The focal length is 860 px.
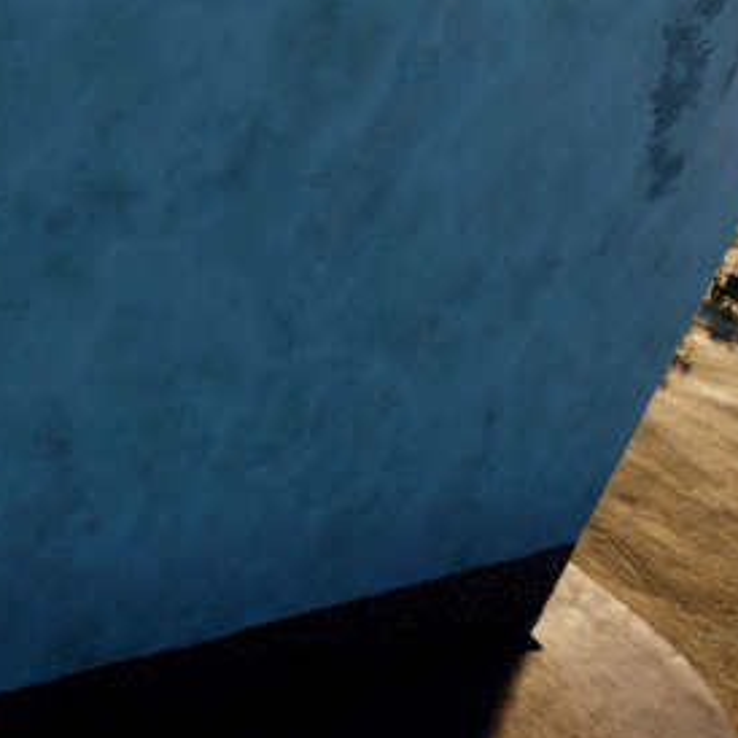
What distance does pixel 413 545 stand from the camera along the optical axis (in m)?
4.74

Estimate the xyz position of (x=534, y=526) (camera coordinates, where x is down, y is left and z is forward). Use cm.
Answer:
(90, -94, 574)

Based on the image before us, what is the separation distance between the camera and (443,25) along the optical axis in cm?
293

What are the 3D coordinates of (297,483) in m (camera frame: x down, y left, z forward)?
(0.46, 0.32, 3.72)

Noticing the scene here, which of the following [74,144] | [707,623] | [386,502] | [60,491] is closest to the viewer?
[74,144]

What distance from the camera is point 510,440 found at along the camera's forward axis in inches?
194

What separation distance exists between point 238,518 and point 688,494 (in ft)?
27.3

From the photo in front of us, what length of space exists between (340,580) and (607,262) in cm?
207

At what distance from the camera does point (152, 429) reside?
9.63ft

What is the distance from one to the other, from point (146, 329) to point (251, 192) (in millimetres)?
553

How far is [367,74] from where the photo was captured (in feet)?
9.16

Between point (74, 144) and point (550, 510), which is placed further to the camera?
point (550, 510)

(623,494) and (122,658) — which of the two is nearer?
(122,658)

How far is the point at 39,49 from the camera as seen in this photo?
1.94 m

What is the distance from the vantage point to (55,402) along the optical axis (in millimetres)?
2570

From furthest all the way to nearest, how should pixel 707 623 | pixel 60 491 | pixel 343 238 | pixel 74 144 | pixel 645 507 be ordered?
pixel 645 507 > pixel 707 623 > pixel 343 238 > pixel 60 491 > pixel 74 144

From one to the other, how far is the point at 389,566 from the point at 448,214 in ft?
6.49

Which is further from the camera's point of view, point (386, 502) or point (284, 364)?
point (386, 502)

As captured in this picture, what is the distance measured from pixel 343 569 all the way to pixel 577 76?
8.10ft

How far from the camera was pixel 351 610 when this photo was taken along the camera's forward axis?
182 inches

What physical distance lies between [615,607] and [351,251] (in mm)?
5260

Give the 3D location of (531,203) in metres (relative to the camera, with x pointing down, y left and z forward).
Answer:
(-0.74, -0.69, 3.90)

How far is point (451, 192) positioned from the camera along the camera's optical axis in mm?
3450
